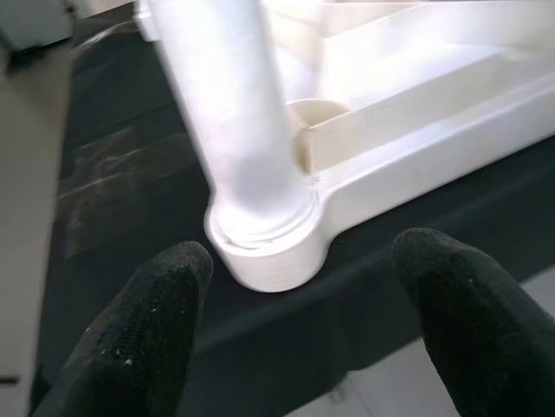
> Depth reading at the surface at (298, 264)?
Roughly 18.4 centimeters from the viewpoint.
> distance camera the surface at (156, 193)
Around 29.2 centimeters.
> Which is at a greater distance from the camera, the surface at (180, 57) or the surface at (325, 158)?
The surface at (325, 158) is further away.
